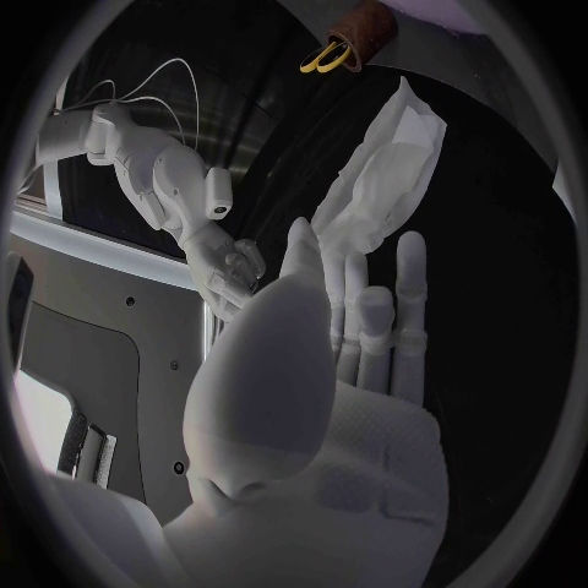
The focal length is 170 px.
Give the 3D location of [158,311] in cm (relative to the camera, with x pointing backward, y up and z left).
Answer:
(-107.9, -10.5, 110.8)

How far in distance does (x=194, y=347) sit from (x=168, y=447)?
66.6 centimetres

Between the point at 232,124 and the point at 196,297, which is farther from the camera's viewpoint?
the point at 196,297

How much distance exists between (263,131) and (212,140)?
13.70 inches

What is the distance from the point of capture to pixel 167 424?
2.786ft

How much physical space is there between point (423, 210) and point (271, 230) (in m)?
0.858

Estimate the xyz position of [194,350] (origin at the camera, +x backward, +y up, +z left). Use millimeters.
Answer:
(-1174, -358, 819)

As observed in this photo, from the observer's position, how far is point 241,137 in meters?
0.902

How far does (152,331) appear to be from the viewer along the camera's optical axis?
39.47 inches

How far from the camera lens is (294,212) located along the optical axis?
0.898m

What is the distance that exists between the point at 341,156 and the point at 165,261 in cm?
153.0

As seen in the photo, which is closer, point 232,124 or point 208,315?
point 232,124

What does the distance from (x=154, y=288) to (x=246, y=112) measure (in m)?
1.281

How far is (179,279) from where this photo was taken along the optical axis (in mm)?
1278

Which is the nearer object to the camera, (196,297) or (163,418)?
(163,418)

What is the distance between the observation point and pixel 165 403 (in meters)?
0.898

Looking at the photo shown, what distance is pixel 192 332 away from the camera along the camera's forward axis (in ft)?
3.988

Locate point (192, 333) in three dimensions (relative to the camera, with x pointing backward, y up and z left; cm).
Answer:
(-121.2, -25.3, 84.8)

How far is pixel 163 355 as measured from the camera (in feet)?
3.296

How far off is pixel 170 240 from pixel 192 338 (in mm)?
709

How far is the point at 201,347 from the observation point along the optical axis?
1.221 metres
